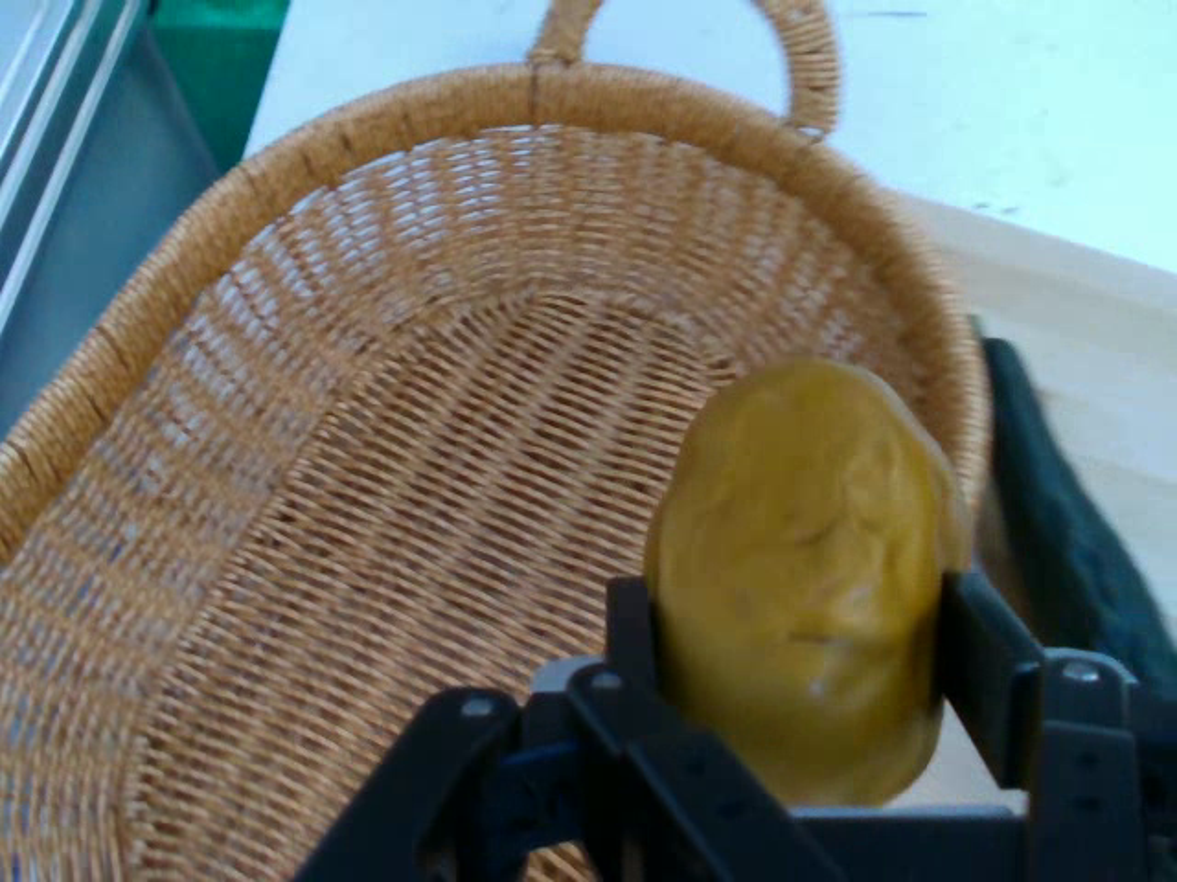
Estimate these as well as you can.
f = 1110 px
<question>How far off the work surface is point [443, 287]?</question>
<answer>0.028 meters.</answer>
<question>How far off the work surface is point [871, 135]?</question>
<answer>0.000 meters.</answer>
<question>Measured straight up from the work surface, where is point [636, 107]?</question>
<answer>0.084 meters.</answer>
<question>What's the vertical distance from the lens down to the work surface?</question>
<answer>0.373 meters.</answer>
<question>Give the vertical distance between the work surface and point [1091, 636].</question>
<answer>0.049 meters.</answer>
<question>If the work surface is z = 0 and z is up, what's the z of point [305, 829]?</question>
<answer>0.027 meters.</answer>
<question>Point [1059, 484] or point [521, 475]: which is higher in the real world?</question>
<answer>Point [1059, 484].</answer>
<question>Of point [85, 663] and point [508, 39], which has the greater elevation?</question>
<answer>Point [85, 663].</answer>
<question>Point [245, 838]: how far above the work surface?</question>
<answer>0.027 meters.</answer>
